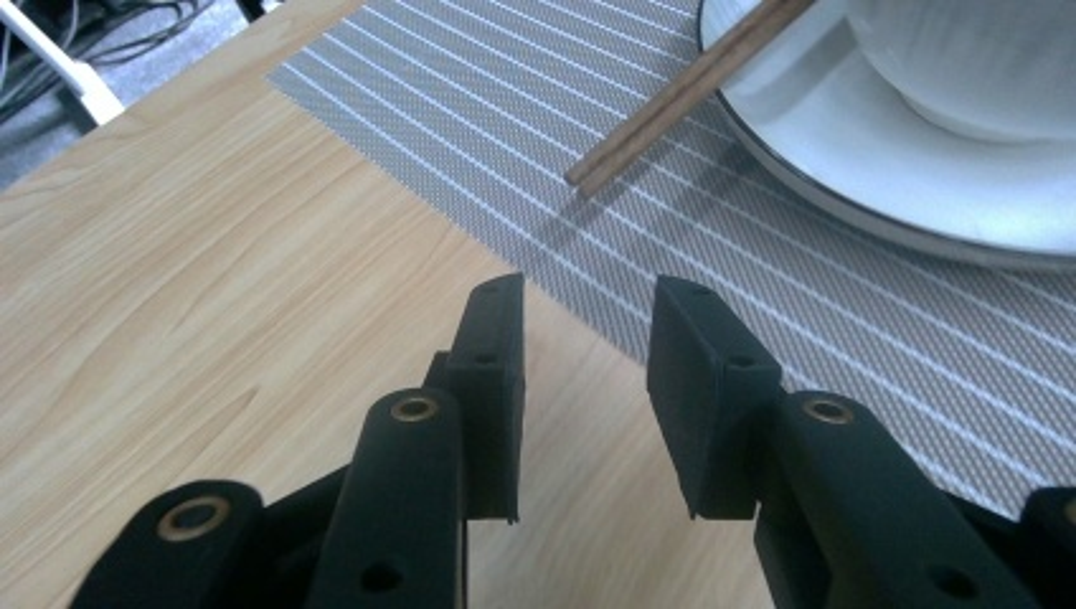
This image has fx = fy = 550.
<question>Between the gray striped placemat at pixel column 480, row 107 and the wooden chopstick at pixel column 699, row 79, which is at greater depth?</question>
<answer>gray striped placemat</answer>
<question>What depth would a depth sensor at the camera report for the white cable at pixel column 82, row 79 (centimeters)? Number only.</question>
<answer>131.3</answer>
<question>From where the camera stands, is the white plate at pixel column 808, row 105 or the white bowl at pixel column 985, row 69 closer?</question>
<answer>white bowl</answer>
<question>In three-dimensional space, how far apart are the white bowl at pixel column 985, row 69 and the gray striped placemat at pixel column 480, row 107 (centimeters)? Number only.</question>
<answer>16.5</answer>
